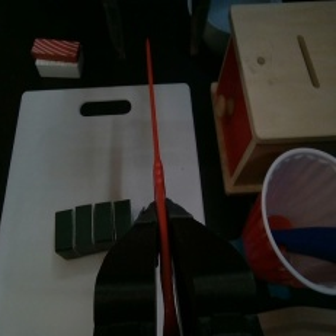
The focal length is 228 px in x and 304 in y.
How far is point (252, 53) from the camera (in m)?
0.264
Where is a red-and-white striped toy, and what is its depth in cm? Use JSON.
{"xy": [55, 54], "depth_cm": 37.0}
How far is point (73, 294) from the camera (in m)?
0.281
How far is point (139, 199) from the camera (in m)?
0.323
